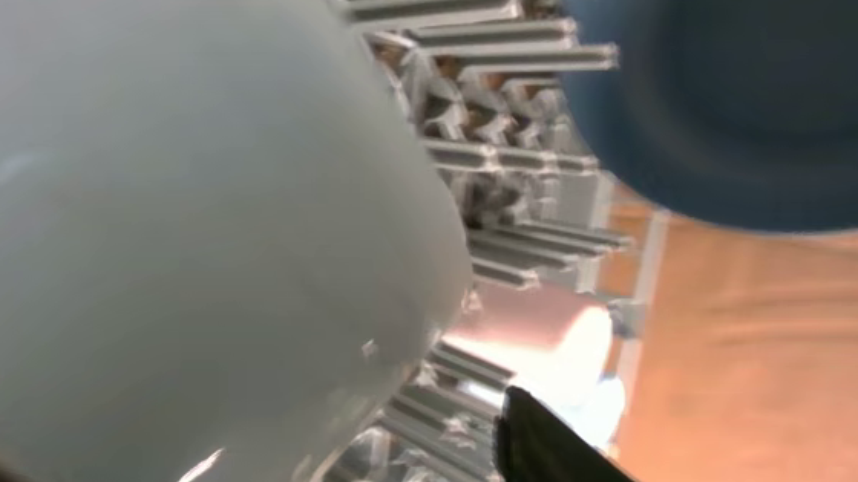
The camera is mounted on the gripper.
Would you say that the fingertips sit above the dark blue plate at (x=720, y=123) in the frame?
No.
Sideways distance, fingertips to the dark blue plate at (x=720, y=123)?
Roughly 174 mm right for the dark blue plate at (x=720, y=123).
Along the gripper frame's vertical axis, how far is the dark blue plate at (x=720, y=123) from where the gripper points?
For the arm to point straight at the dark blue plate at (x=720, y=123), its up/down shift in the gripper's frame is 27 mm up.
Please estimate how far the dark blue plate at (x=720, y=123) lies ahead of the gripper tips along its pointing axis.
I'd say 180 mm.
